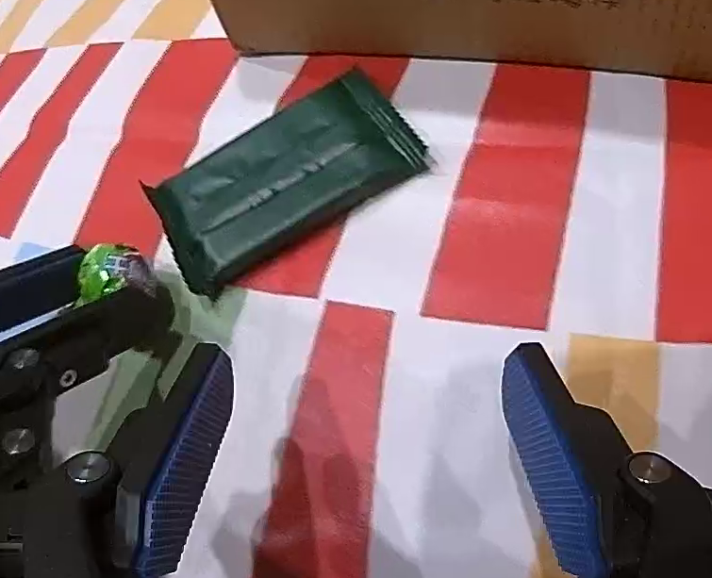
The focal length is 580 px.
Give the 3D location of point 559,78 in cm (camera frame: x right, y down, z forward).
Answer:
(7.5, -7.5, 19.3)

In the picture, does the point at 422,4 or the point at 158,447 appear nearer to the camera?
the point at 158,447

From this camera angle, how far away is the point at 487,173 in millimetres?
182

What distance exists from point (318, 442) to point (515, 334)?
0.062m

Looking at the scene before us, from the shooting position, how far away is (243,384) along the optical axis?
0.551ft

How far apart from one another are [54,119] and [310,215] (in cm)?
15.3

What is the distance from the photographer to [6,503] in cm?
7.7

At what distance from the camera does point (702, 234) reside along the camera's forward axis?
0.517 feet

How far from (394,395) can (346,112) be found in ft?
0.318

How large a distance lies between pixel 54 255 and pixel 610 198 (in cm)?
17.5

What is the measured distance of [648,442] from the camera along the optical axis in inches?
5.41

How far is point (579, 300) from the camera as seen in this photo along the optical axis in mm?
159

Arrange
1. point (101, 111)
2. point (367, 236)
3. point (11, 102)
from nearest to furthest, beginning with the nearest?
point (367, 236), point (101, 111), point (11, 102)

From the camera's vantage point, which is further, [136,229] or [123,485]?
[136,229]

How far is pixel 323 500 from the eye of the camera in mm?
149

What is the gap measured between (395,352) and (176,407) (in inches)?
3.02

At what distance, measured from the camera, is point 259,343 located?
17.3cm

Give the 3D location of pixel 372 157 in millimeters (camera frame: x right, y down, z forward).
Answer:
(5, -42, 185)

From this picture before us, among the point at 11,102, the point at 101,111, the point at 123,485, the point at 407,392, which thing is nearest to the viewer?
the point at 123,485

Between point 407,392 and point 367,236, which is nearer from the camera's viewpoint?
point 407,392

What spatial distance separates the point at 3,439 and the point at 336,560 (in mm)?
86

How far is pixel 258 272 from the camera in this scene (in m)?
0.183

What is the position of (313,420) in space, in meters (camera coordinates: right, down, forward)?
(-0.012, 0.037, 0.159)
